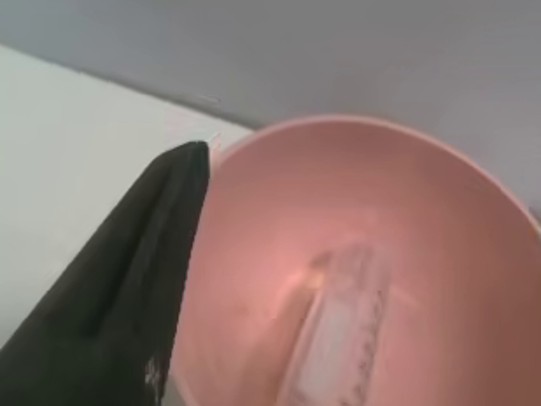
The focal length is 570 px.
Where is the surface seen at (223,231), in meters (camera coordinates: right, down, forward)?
(-0.016, 0.010, 0.210)

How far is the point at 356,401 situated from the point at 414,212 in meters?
0.08

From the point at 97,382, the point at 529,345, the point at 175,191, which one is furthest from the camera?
the point at 529,345

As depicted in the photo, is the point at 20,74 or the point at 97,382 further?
the point at 20,74

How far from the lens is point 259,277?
9.16 inches

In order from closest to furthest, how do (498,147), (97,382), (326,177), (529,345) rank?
(97,382) < (529,345) < (326,177) < (498,147)

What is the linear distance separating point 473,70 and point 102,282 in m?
0.20

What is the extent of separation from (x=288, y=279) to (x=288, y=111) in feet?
0.31

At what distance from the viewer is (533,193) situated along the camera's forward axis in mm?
297

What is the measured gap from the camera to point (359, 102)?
27.5 cm

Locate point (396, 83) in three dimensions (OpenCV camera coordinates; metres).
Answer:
(0.059, -0.056, 0.259)

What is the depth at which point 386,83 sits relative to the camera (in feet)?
0.86

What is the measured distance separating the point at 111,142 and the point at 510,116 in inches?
7.53

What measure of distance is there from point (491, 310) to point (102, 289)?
175 millimetres

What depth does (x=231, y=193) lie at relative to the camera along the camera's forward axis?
206 mm

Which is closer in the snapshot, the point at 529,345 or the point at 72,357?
the point at 72,357

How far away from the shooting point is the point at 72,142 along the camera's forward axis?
0.909 ft

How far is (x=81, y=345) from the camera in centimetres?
8.1

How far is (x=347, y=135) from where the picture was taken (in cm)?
22.0

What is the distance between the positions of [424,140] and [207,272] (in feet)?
0.32

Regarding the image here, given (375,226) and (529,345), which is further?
(375,226)

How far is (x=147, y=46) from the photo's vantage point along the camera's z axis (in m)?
0.28

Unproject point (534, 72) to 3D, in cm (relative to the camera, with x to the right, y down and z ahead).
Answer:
(11.6, -5.7, 23.7)
